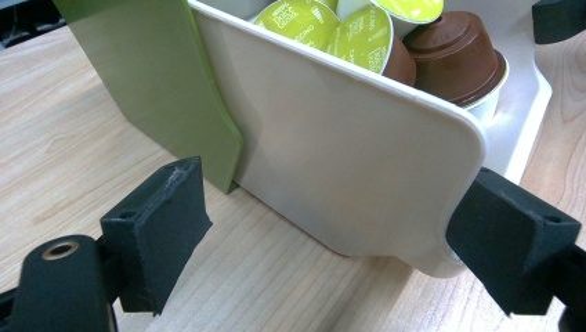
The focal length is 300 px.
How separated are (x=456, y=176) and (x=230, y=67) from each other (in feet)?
0.226

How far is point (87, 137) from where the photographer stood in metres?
0.225

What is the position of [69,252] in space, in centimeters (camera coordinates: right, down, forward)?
(-4.6, 1.8, 6.1)

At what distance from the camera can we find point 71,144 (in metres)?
0.221

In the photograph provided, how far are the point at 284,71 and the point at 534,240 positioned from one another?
0.225 feet

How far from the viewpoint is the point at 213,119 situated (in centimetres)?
12.7

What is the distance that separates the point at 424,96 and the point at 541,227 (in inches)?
1.43

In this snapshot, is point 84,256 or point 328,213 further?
point 328,213

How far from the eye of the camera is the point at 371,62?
0.415 feet

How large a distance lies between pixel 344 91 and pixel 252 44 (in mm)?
28

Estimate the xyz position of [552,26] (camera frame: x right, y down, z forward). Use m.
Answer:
(0.122, -0.066, 0.141)

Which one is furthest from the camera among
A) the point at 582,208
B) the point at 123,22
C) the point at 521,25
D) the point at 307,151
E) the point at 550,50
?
the point at 550,50

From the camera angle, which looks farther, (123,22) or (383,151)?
(123,22)

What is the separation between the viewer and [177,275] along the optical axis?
8.2cm

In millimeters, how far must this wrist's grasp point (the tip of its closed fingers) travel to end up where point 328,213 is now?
26

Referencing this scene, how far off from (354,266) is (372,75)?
0.385 ft

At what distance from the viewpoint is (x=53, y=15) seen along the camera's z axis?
1488 millimetres

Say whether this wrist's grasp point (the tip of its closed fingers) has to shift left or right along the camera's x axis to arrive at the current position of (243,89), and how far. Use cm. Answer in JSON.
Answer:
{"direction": "left", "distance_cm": 2.5}

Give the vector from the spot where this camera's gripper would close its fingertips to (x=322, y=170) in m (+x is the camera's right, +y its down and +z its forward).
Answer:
(0.000, -0.006, -0.014)

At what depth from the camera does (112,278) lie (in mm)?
65

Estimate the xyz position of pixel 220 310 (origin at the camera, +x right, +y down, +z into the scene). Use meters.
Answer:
(-0.035, 0.070, 0.146)

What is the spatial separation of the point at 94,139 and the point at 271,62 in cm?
20.5

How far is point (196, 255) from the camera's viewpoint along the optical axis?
164 mm

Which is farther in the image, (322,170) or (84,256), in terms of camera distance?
(322,170)

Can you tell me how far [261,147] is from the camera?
0.133 m

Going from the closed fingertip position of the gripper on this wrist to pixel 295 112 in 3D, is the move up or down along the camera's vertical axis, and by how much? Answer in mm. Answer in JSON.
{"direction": "up", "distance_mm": 23}

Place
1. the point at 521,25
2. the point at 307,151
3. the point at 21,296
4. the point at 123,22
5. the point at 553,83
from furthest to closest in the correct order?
the point at 553,83 → the point at 521,25 → the point at 123,22 → the point at 307,151 → the point at 21,296
